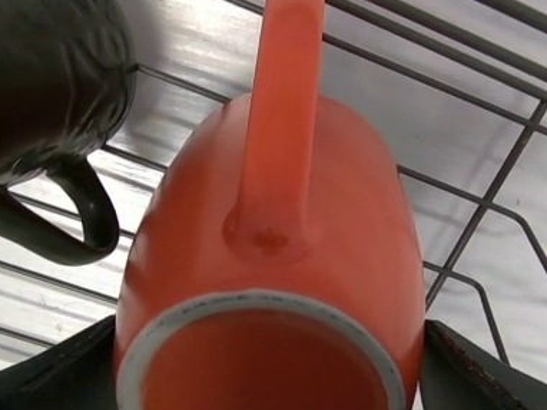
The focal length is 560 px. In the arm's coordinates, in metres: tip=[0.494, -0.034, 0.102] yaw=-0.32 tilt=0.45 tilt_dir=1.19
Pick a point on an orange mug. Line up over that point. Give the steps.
Orange mug: at (268, 337)
Spot straight below the gripper: (275, 329)
Error right in the image ≈ -0.001 m
Error up in the image ≈ 0.023 m
Image right, in the arm's axes = (cos(yaw), sin(yaw)) = (cos(-0.32), sin(-0.32)) = (0.949, -0.315)
Image up, in the arm's axes = (-sin(yaw), cos(yaw)) = (0.315, 0.949)
Move = error right × image right + error up × image up = -0.001 × (0.949, -0.315) + 0.023 × (0.315, 0.949) = (0.006, 0.022) m
New position = tip + move = (0.494, -0.034) + (0.006, 0.022) = (0.500, -0.012) m
Length of the move = √(0.006² + 0.022²) = 0.023 m
Already lined up (within 0.02 m)? 0.023 ≥ 0.02, so no
